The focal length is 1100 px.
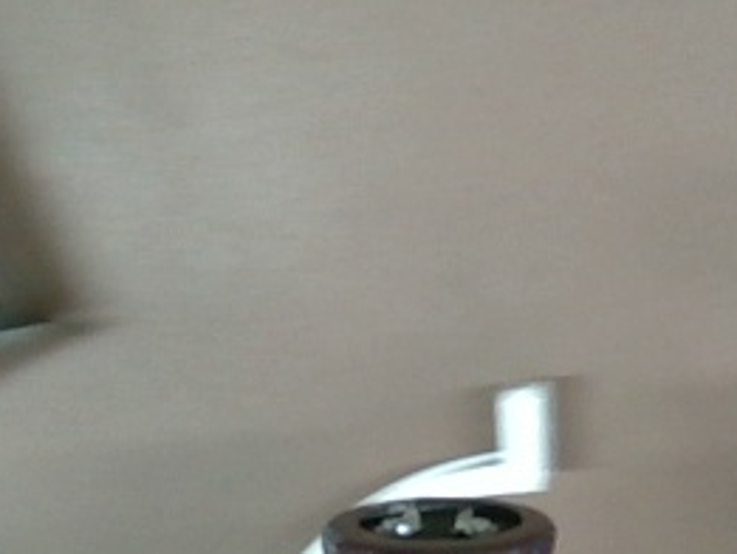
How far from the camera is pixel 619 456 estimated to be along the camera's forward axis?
0.927 feet

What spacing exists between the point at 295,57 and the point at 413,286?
6.7cm

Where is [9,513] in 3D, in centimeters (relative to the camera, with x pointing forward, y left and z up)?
(32.3, 10.1, -6.7)

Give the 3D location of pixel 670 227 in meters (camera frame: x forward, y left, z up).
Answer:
(0.275, -0.078, 0.013)

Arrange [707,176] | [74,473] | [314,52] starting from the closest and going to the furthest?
1. [707,176]
2. [314,52]
3. [74,473]

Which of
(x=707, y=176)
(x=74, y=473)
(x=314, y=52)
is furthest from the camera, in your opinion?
(x=74, y=473)

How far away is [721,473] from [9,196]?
20.6 centimetres

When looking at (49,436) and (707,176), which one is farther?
(49,436)

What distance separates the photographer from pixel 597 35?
0.276 metres

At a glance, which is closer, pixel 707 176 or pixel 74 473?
pixel 707 176

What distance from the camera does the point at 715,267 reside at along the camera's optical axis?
0.273 metres

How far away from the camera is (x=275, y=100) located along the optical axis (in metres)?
0.296

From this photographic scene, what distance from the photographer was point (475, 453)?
291 mm

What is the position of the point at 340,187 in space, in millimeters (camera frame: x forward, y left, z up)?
(294, 7, 23)

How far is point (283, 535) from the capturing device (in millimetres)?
305

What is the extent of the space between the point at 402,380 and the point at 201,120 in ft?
0.286

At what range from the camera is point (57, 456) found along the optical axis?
318 millimetres

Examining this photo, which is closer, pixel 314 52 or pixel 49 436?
pixel 314 52

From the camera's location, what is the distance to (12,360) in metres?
0.319

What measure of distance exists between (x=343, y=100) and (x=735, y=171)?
0.103m

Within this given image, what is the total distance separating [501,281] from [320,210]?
5.2cm

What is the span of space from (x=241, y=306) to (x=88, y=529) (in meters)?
0.079

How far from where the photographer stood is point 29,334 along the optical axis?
1.017 feet
